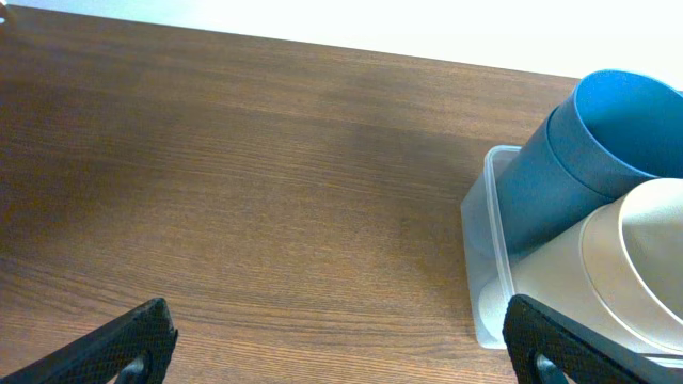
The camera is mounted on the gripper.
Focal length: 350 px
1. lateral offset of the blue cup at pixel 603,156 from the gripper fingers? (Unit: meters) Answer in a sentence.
Seen from the wrist camera, the blue cup at pixel 603,156 is offset from the fingertips by 0.161 meters to the right.
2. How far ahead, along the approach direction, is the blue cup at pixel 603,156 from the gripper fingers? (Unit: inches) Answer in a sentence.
The forward distance from the fingertips along the tool axis to the blue cup at pixel 603,156 is 5.0 inches.
